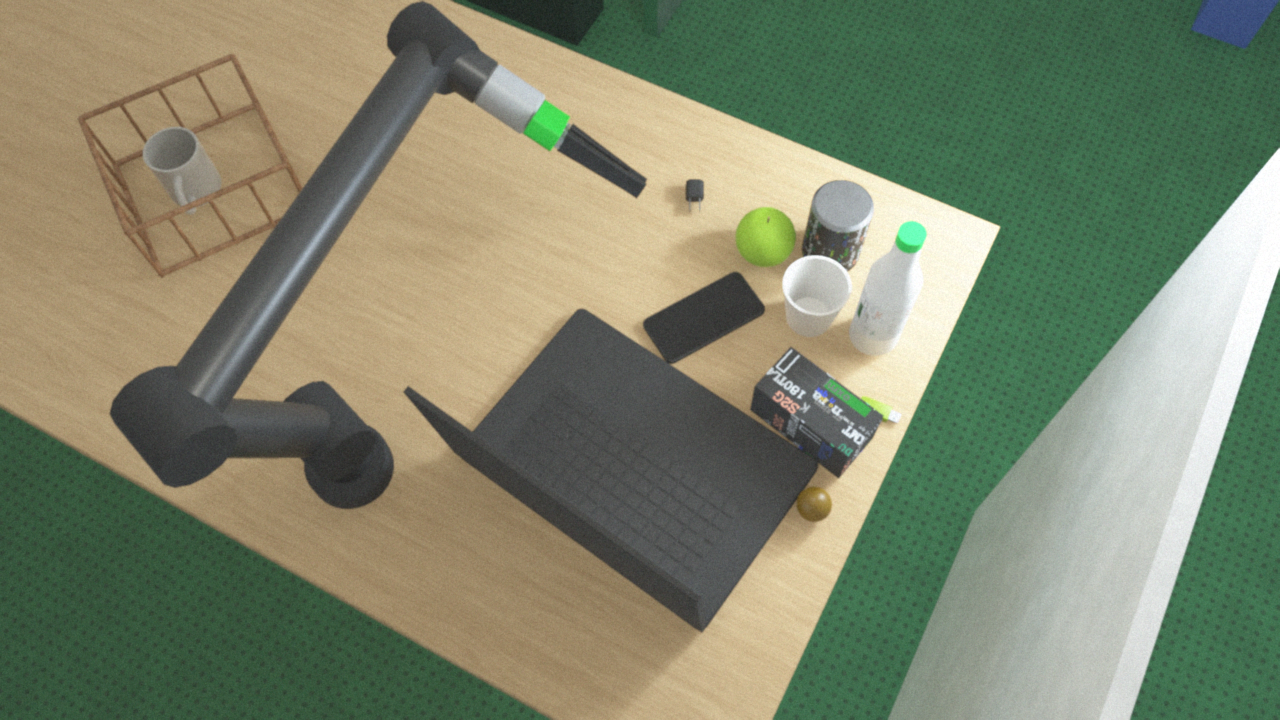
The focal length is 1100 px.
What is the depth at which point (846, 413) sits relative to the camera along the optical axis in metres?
1.227

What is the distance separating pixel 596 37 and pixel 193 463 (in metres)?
2.008

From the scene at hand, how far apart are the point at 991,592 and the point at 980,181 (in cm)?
125.1

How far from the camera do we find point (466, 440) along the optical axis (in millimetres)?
1079

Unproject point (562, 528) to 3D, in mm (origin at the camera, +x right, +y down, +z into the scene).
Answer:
(-85, 185, 1207)

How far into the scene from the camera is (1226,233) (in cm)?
117.2

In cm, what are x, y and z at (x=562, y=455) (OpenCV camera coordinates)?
(-9.0, 11.1, 127.3)

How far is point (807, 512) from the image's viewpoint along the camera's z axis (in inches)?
48.00

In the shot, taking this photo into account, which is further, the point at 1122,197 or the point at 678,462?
the point at 1122,197

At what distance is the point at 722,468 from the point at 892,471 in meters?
1.058

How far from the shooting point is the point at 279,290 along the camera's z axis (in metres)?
1.043

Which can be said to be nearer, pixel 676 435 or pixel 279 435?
pixel 279 435

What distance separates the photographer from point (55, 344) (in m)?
1.361

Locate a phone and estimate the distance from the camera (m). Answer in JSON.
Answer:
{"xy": [703, 317], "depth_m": 1.353}

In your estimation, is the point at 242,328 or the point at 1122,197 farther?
the point at 1122,197

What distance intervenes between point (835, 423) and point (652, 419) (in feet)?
0.704

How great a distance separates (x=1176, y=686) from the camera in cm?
204.0

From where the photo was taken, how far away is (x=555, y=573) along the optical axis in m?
1.226

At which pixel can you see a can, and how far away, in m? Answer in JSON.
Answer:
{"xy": [838, 222], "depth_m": 1.290}
